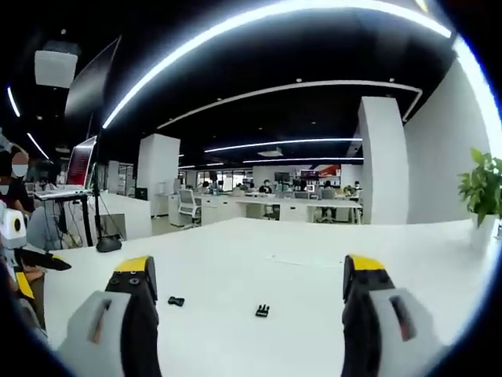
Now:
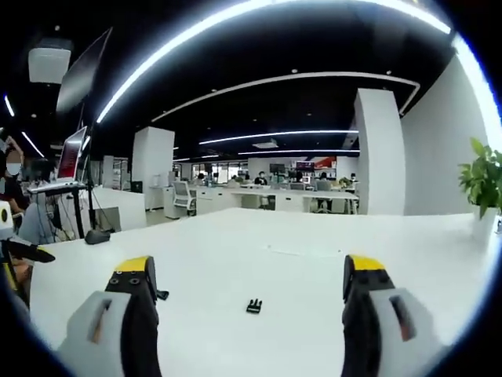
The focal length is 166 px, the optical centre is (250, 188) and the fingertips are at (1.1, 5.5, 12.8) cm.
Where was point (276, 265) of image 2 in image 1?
[281, 274]
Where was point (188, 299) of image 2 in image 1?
[197, 305]
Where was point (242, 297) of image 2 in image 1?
[248, 303]
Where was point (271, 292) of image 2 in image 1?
[276, 298]
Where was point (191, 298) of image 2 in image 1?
[202, 304]
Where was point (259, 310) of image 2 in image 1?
[266, 314]
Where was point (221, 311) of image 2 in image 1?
[231, 315]
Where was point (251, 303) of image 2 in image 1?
[260, 308]
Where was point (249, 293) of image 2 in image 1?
[254, 299]
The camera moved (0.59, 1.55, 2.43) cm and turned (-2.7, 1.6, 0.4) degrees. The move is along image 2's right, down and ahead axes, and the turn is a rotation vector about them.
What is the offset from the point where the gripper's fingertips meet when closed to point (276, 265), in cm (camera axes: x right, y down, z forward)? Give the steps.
Match in image 1: (281, 274)
Lens distortion: too large to triangulate
Estimated depth ~ 34.5 cm
Right of the camera ~ 5.9 cm
Down from the camera ~ 17.5 cm
Offset = (right, down, depth) - fingertips = (5.9, 17.5, 34.5) - (1.1, 5.5, 12.8) = (4.8, 12.0, 21.7) cm
Between the fingers? no
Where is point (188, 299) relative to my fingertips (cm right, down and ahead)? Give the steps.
Match in image 1: (197, 305)
Lens distortion: too large to triangulate
Estimated depth ~ 20.9 cm
Right of the camera ~ -9.9 cm
Down from the camera ~ 17.9 cm
Offset = (right, down, depth) - fingertips = (-9.9, 17.9, 20.9) - (1.1, 5.5, 12.8) = (-11.0, 12.4, 8.1) cm
Between the fingers? no
